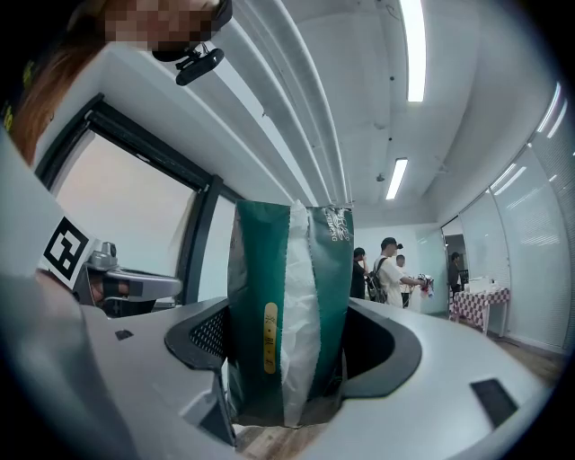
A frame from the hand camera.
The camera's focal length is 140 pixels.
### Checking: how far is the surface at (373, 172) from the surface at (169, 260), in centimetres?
Roughly 339.4 centimeters

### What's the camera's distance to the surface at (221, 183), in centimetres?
Roughly 84.8 centimeters

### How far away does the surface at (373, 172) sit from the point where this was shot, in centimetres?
Roughly 248.8 centimeters

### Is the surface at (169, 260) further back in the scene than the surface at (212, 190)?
No

